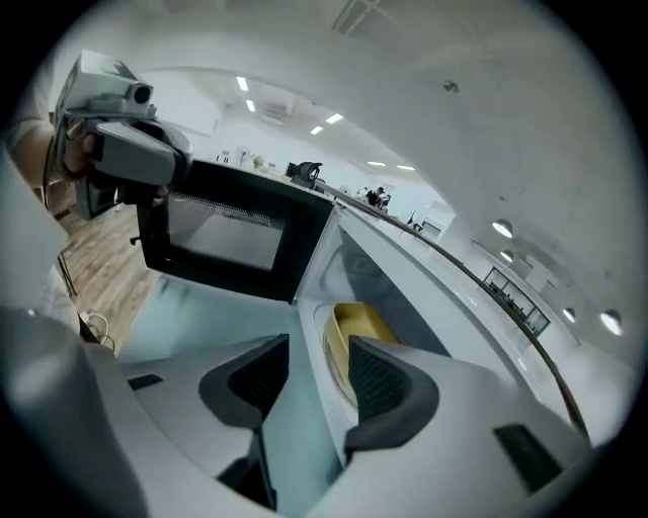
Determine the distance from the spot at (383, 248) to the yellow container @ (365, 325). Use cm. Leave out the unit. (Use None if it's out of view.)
22.3

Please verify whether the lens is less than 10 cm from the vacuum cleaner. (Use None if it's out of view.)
None

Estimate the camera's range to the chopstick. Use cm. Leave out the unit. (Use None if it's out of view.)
None

